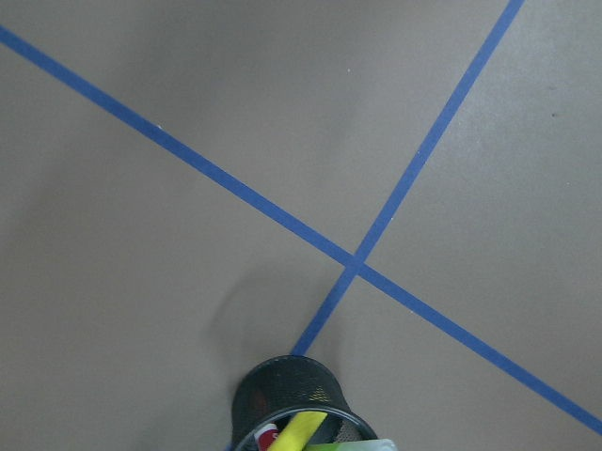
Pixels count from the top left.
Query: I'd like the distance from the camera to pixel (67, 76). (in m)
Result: 0.299 metres
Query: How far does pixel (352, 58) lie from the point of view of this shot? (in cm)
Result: 32.3 centimetres
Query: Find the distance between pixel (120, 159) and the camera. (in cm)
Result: 30.3 centimetres
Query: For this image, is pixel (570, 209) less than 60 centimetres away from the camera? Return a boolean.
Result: True
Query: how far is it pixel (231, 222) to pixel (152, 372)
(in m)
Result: 0.119 metres
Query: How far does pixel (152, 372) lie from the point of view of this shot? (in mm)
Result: 307 millimetres
